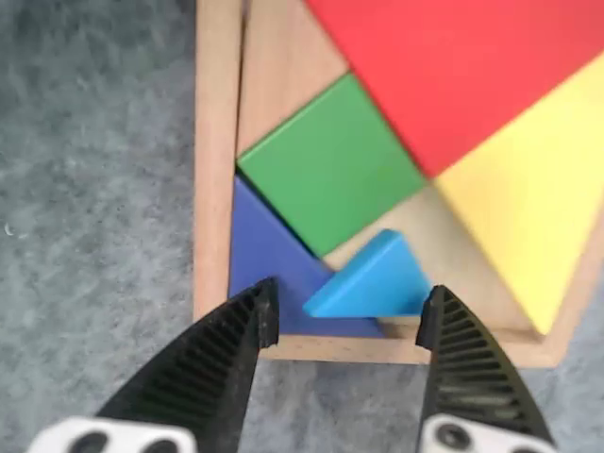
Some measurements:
[request] camera to the red triangle near (472, 66) distance pls
Answer in centimeters.
[reply] 10.8
[request] Please report the distance between the lens and the dark blue triangle near (269, 256). Answer in centimeters.
[reply] 12.5
[request] How far is the yellow triangle near (524, 209) from where the picture was taken, in centimeters?
[reply] 12.5
[request] How far does the light blue triangle near (373, 277) lie from the point of view of this shot, in centimeters?
[reply] 12.6
